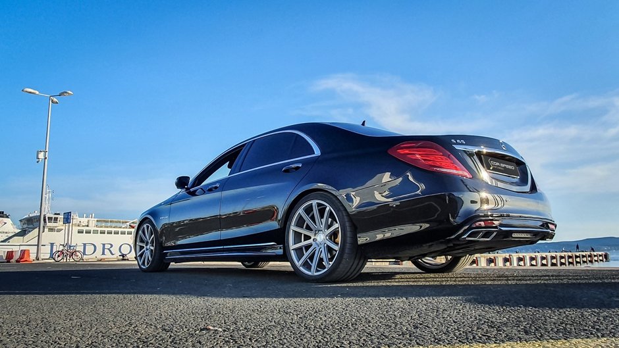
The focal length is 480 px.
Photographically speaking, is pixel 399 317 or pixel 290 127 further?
pixel 290 127

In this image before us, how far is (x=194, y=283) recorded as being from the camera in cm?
443

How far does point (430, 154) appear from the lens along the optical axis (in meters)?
3.62

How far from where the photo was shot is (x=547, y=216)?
398cm

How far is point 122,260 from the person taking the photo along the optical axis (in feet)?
75.0

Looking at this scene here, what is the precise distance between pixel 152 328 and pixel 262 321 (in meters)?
0.50

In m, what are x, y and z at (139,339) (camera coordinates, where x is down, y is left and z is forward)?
(0.67, 0.69, 1.93)

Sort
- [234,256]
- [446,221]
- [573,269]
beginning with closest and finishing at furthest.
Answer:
[446,221]
[234,256]
[573,269]

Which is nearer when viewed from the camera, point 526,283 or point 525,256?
point 526,283

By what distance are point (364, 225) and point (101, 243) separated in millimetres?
49995

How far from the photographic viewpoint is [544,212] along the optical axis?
396 cm

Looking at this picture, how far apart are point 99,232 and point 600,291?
50.9 m

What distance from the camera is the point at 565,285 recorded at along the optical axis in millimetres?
3615

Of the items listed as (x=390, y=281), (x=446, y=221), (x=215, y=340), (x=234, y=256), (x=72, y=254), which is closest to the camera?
(x=215, y=340)

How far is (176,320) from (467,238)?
210 cm

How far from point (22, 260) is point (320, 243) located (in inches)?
875

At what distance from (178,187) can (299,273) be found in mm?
2671

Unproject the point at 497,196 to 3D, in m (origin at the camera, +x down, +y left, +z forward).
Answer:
(0.17, -1.42, 3.59)

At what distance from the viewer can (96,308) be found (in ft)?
9.20

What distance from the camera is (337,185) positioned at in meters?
3.97

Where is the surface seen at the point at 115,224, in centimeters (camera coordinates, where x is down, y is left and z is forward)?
(546, 2089, 5128)

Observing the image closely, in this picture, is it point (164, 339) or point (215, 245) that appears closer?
point (164, 339)

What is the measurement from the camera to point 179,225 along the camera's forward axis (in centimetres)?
591
